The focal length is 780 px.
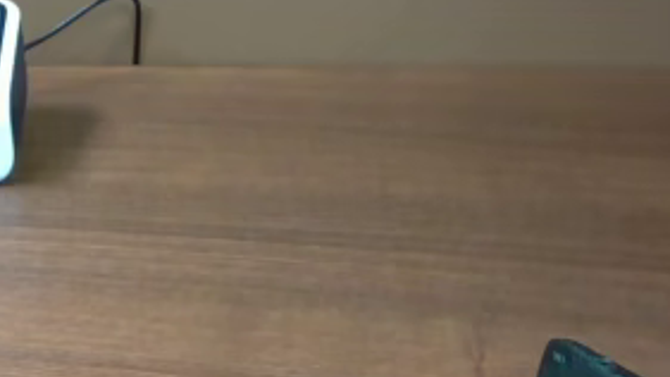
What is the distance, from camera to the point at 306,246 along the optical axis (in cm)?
43.0

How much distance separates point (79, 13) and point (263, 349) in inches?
14.22

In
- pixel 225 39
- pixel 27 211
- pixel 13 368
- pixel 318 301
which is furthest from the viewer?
pixel 225 39

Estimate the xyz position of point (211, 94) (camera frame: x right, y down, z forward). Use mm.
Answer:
(-94, -71, 580)

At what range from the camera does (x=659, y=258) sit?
1.448 ft

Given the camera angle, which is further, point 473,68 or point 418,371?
point 473,68

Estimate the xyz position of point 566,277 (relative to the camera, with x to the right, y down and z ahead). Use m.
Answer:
(0.109, 0.042, 0.423)

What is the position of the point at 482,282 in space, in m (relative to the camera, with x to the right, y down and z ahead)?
(0.069, 0.045, 0.416)

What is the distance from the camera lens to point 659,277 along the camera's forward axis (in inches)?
16.86

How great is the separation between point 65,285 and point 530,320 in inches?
8.85

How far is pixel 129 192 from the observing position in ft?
1.525

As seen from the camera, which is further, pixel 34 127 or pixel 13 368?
pixel 34 127

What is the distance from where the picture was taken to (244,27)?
613 mm

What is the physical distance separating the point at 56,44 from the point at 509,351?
429 mm

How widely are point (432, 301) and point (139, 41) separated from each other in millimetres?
342

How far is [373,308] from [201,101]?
0.800 ft

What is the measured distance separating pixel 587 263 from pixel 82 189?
282mm

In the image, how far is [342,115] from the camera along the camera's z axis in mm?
558

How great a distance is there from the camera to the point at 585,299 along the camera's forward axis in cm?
41.2

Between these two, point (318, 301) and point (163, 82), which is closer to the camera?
point (318, 301)

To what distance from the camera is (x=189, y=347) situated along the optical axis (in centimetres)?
36.2

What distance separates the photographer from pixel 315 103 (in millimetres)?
574

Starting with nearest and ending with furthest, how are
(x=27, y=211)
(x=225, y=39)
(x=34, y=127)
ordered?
(x=27, y=211), (x=34, y=127), (x=225, y=39)
